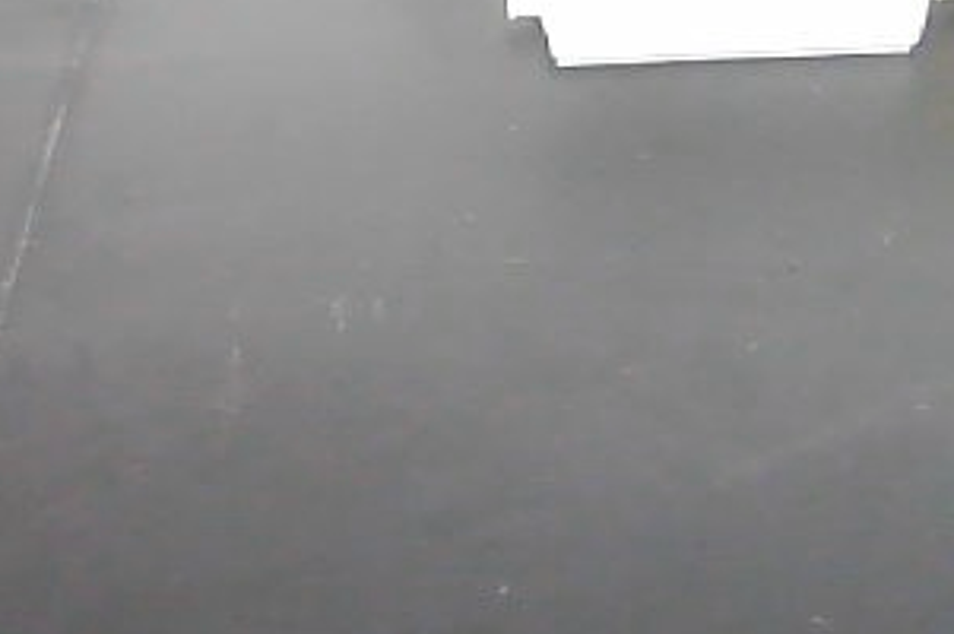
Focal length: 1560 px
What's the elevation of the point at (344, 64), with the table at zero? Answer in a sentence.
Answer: It's 0 millimetres up.
